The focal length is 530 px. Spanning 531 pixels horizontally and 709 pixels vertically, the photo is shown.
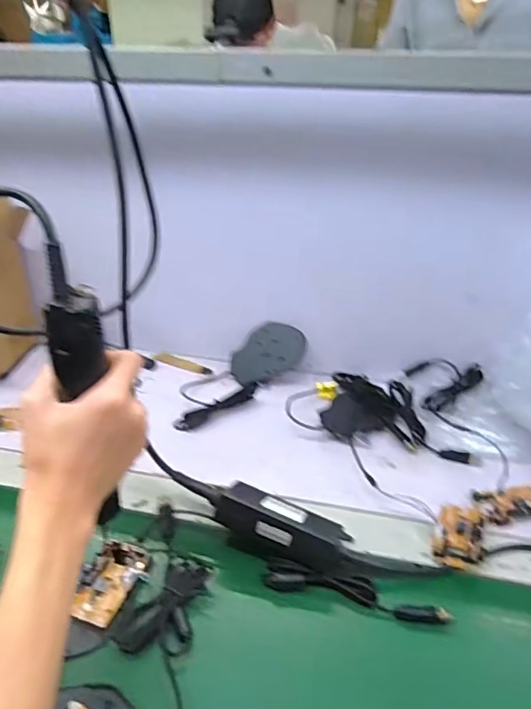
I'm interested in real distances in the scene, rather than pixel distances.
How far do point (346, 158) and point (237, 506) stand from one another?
520 millimetres

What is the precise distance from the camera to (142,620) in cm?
45.0

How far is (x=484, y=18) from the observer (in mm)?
1283

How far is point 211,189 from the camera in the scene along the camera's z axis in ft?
2.524

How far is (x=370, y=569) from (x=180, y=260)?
0.505 meters

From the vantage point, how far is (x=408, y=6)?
1.413 m

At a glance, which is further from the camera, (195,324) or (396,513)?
(195,324)

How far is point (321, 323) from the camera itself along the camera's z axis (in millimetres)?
793

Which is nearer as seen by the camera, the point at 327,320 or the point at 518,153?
the point at 518,153

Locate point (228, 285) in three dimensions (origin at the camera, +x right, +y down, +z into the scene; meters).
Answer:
(-0.056, -0.104, 0.807)

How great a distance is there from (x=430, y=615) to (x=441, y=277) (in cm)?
43.6

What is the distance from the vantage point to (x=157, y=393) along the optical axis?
28.60 inches

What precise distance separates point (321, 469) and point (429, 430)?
139 mm

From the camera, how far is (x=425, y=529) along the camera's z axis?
52.7 centimetres

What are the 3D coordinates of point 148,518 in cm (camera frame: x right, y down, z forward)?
(-11.9, 16.6, 54.0)

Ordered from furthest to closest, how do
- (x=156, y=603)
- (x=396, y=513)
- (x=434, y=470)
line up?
(x=434, y=470)
(x=396, y=513)
(x=156, y=603)

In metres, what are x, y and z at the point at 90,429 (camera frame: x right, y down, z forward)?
(-0.121, 0.052, 0.369)

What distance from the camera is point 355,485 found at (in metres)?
0.597

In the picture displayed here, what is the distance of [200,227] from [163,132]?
0.444ft

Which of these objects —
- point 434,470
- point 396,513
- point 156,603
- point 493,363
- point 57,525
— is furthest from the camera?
point 493,363

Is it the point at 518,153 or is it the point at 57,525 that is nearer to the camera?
the point at 57,525

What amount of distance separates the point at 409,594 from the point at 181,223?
0.562m

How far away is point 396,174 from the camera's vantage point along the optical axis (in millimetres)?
745
